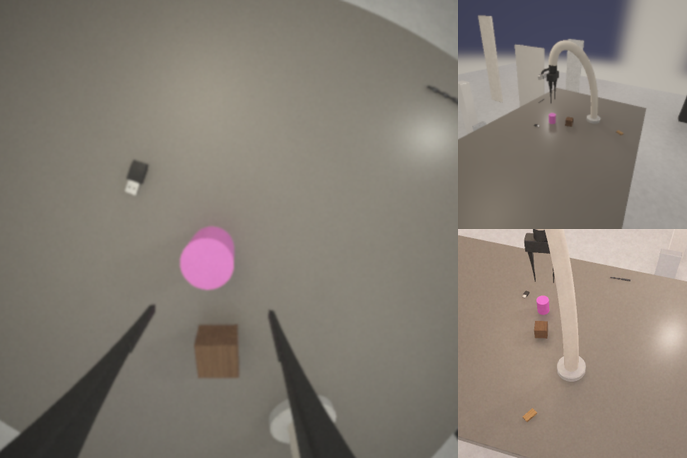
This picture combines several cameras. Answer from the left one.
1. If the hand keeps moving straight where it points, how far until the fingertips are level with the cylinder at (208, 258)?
Looks like 3.3 inches.
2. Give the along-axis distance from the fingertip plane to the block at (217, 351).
About 3.7 inches.
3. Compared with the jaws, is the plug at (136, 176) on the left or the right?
That's left.
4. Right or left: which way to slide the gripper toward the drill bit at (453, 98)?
Confirmed: right.
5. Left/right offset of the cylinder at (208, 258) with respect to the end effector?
About 0.4 inches left, I think.
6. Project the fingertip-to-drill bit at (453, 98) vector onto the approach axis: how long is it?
About 5.0 inches along the axis.
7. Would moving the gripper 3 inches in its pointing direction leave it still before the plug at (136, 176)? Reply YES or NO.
YES
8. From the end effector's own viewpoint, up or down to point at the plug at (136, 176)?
Needs to go up.
